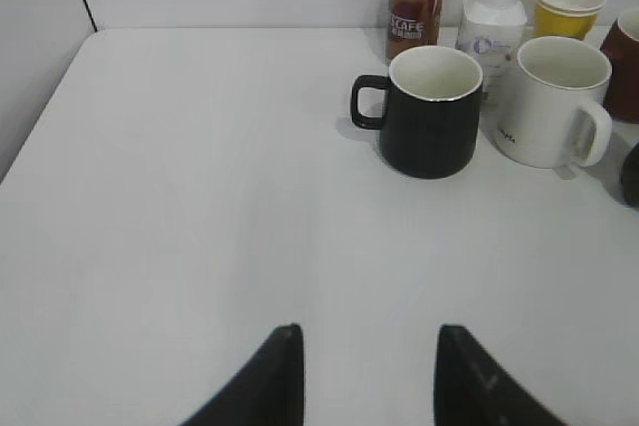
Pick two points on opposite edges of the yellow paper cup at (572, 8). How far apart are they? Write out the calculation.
Actual span ≈ 6.1 cm
Edge pixels: (535, 5), (598, 10)
Span in pixels = √((598 − 535)² + (10 − 5)²) = 63 px
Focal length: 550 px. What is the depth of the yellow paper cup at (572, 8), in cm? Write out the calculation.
Distance from the camera = focal length × actual span / span in pixels = 550 × 6.1 / 63 = 53.3 cm
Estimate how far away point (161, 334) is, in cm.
38.4
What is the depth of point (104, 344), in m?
0.378
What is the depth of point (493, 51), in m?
0.531
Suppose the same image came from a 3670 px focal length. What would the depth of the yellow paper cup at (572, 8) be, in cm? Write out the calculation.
Distance from the camera = focal length × actual span / span in pixels = 3670 × 6.1 / 63 = 355.3 cm
